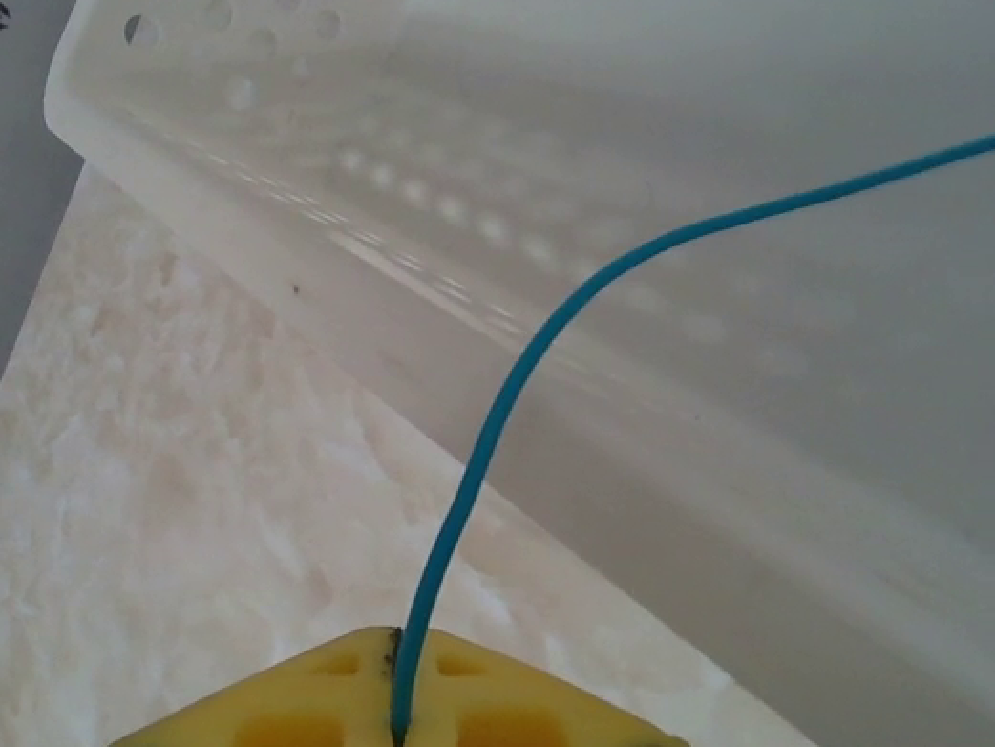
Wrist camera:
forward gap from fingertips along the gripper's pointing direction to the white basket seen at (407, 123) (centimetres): 15.8
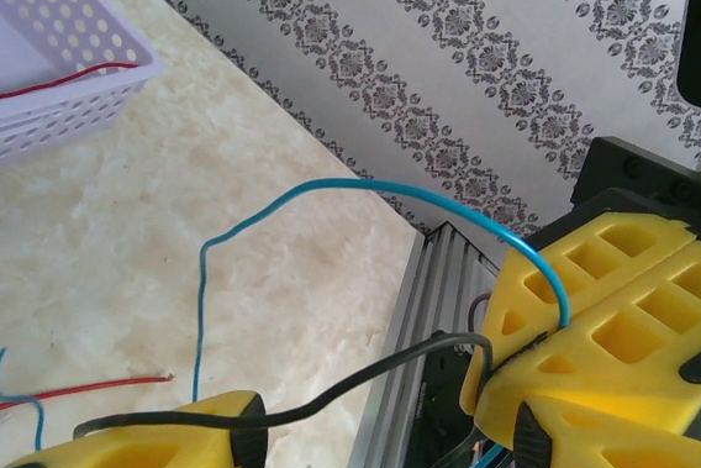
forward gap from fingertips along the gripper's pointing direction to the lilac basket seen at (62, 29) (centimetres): 34.1
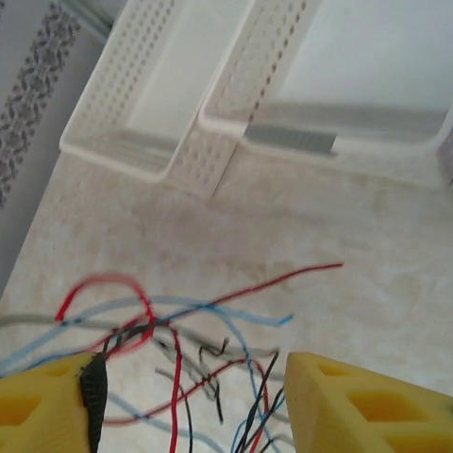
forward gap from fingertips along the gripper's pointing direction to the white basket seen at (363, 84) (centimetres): 29.6
